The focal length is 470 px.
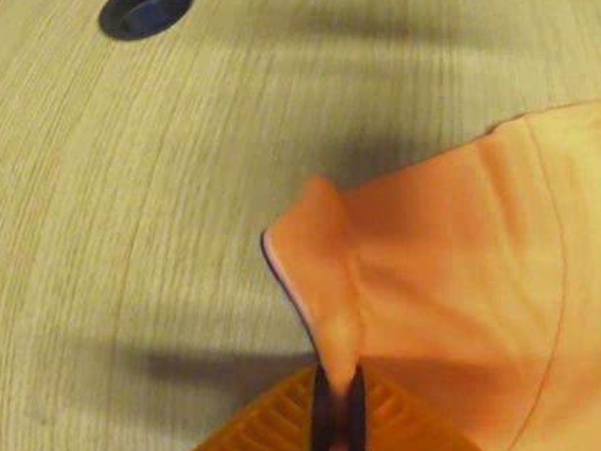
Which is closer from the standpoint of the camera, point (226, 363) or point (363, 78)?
point (226, 363)

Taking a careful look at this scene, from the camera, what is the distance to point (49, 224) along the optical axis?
183mm

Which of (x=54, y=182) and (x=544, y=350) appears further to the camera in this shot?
(x=54, y=182)

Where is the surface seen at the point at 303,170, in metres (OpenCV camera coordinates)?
(0.001, -0.024, 0.174)

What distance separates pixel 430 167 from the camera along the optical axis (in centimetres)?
16.8

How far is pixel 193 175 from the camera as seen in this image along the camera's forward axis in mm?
180

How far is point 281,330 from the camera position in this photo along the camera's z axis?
15.6 cm

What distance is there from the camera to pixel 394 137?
17.4 cm

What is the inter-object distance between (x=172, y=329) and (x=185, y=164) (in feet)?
0.24

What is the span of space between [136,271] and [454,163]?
13.1cm

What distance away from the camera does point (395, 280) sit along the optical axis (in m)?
0.16

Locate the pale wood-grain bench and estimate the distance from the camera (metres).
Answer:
(64, 235), 0.180 metres

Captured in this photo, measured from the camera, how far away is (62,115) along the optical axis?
202mm

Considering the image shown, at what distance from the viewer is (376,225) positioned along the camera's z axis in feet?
0.54

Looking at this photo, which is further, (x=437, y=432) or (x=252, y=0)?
(x=252, y=0)

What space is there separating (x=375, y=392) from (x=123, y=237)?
116 millimetres

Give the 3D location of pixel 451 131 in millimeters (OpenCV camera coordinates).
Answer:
(59, -41, 171)

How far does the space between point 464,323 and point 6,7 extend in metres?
0.36
